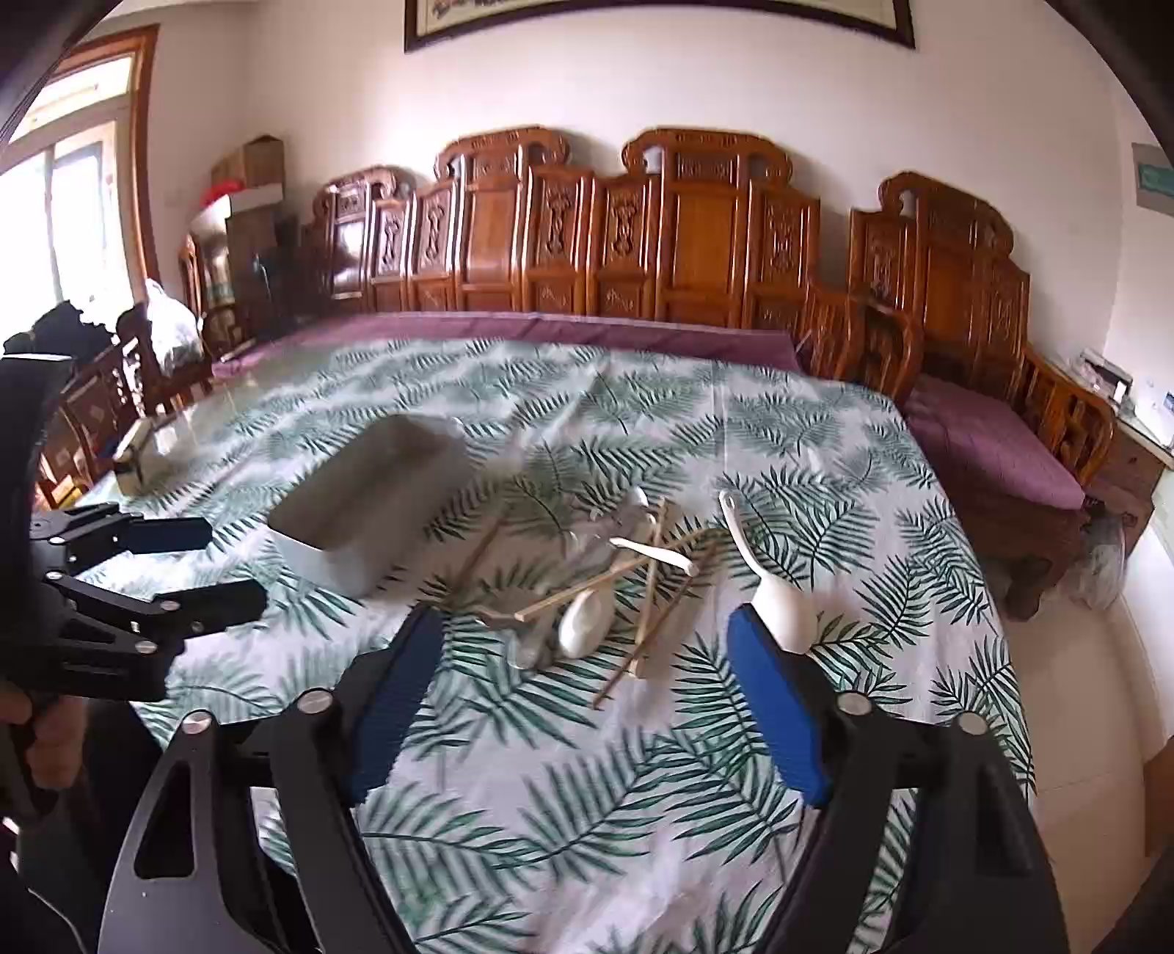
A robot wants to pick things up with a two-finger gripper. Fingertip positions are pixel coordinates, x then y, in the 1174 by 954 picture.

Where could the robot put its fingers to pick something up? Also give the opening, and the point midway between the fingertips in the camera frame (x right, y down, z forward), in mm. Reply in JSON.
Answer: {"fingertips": [[619, 492], [652, 523]], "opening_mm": 53, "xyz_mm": [47, 11, 416]}

